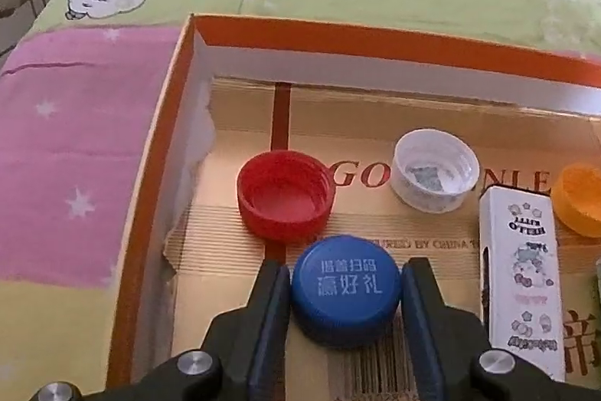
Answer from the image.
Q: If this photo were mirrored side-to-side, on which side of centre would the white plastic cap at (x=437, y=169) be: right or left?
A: Left
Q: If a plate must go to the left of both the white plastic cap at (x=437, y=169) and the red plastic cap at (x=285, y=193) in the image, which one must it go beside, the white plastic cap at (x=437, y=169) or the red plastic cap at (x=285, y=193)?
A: The red plastic cap
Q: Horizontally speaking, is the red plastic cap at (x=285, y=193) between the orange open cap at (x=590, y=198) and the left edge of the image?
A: Yes
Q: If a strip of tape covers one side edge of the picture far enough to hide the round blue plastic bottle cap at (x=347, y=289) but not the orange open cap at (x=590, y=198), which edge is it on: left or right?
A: Left
